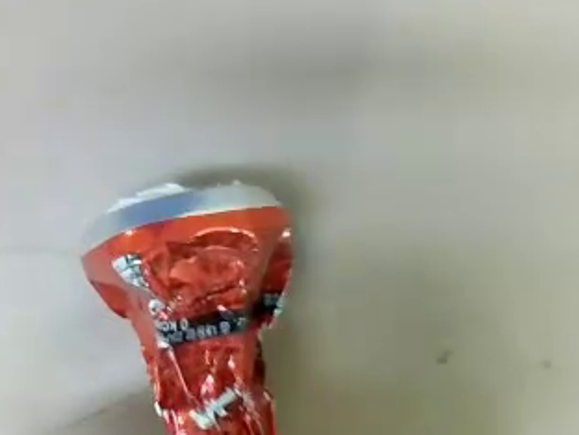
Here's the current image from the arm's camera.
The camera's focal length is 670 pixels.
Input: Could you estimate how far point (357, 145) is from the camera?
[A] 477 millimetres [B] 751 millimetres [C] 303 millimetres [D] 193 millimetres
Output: [D] 193 millimetres
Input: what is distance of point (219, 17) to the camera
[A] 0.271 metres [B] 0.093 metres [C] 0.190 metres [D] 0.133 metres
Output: [C] 0.190 metres
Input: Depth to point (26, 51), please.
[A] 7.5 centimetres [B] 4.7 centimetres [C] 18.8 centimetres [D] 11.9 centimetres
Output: [C] 18.8 centimetres
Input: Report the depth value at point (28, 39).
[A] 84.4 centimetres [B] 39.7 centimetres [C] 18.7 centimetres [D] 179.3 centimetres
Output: [C] 18.7 centimetres
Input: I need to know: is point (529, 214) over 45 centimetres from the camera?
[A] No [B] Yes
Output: [A] No
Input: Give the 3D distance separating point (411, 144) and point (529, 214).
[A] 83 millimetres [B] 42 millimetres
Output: [B] 42 millimetres
